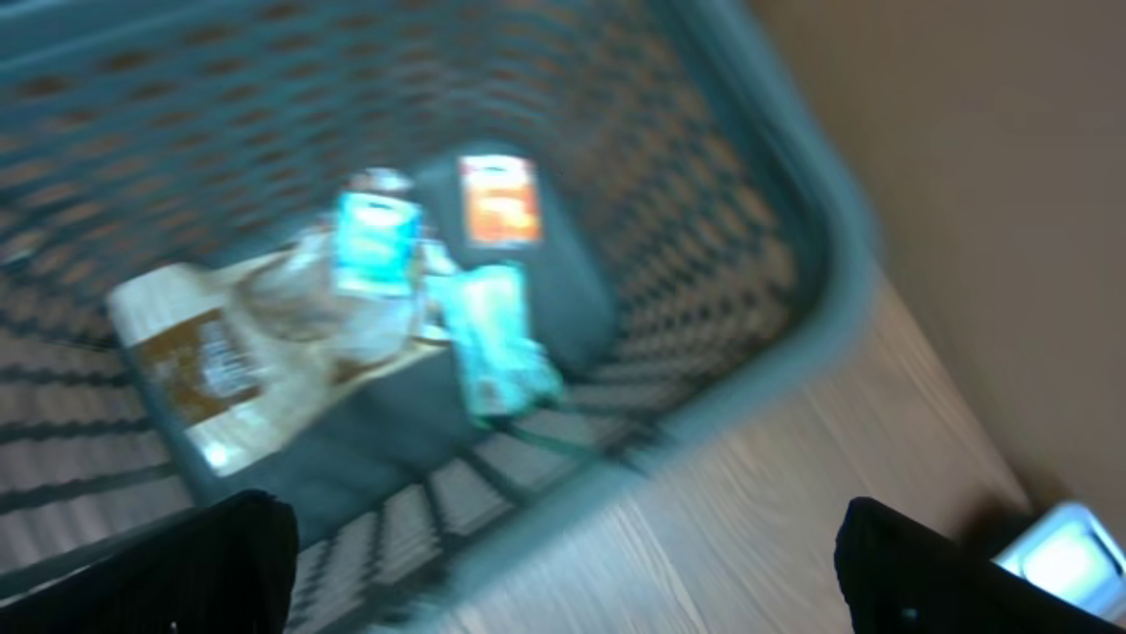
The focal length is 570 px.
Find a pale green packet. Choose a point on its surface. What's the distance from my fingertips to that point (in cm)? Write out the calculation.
Where the fingertips would meet: pixel (559, 521), depth ≈ 9.5 cm
Pale green packet: pixel (511, 377), depth ≈ 45.5 cm
Forward = object depth - fingertip depth = 45.5 - 9.5 = 36.0 cm
Right of the fingertips ≈ -4.2 cm
Down from the fingertips ≈ 1.3 cm
Total distance = √(forward² + right² + down²) = √(36.0² + (-4.2)² + 1.3²) = 36.3 cm
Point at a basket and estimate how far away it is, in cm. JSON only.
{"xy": [197, 113], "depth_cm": 30.5}
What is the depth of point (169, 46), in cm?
26.1
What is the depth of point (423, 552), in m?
0.25
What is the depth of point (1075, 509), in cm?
52.2
